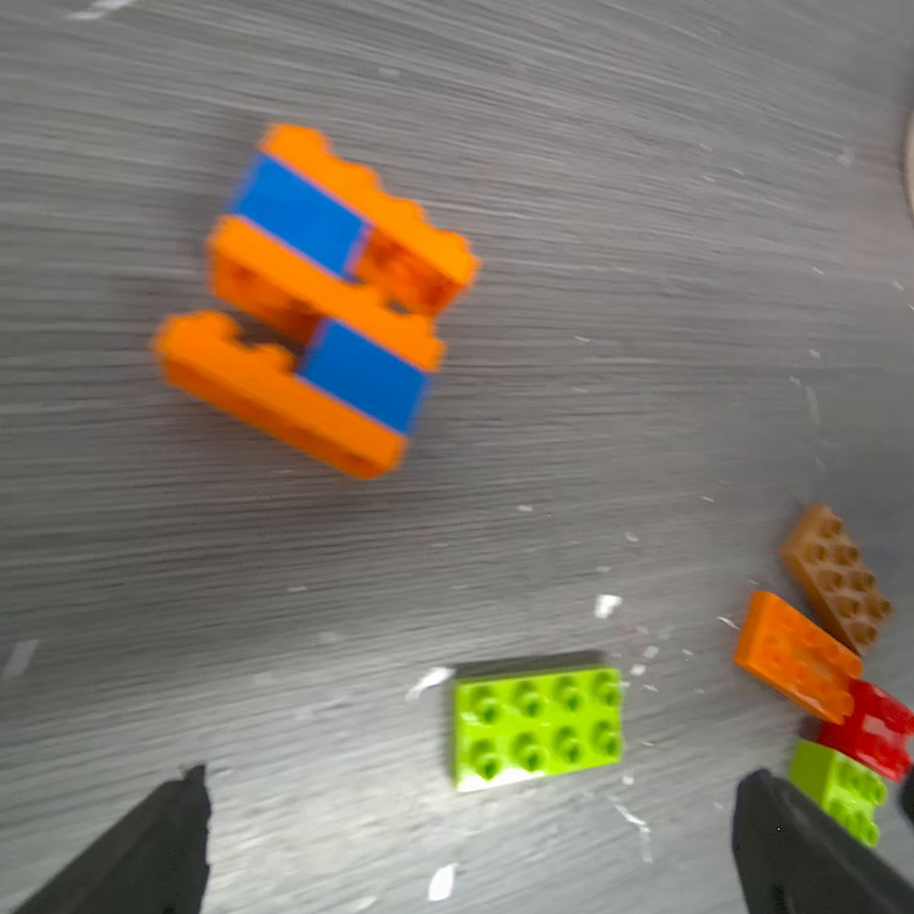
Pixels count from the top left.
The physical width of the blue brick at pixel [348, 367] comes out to 18 millimeters.
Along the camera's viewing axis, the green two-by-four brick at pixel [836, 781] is 240 millimeters out.
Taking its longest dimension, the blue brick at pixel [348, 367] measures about 33 millimeters.
